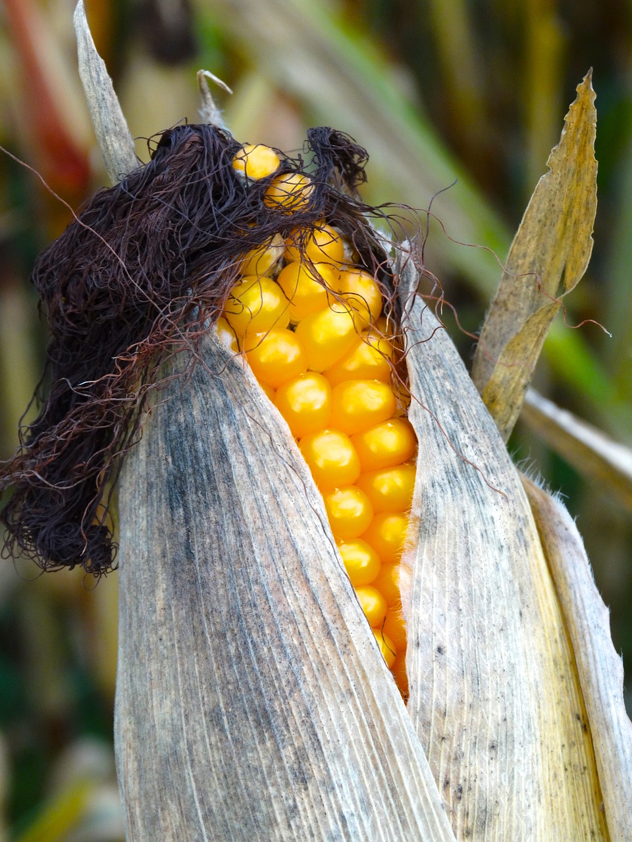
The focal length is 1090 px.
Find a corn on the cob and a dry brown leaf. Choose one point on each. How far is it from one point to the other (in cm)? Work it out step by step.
Corn on the cob: at (334, 389), depth ≈ 14.7 cm
Dry brown leaf: at (540, 266), depth ≈ 15.4 cm
Gap in the image plane ≈ 3.4 cm
Depth gap = 15.4 - 14.7 = 0.7 cm
Straight-line distance = √(gap in the image plane² + depth gap²) = √(3.4² + 0.7²) = 3.5 cm
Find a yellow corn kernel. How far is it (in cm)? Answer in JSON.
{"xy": [364, 361], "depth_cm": 14.6}
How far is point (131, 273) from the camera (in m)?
0.14
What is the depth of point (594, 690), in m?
0.14
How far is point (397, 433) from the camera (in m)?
0.14
